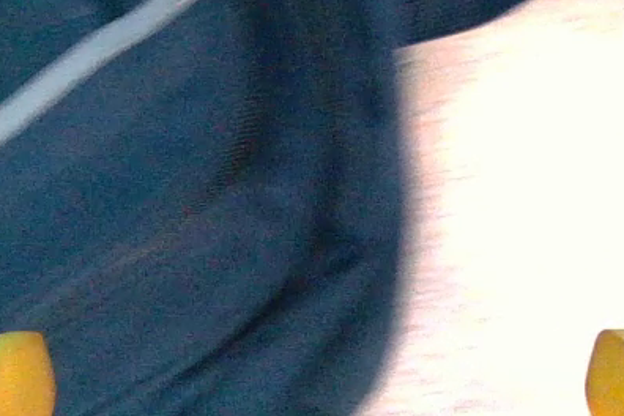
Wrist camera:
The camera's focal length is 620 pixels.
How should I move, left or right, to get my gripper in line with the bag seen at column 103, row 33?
left

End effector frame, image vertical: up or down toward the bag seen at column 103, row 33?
up

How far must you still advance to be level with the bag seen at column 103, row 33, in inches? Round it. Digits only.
4

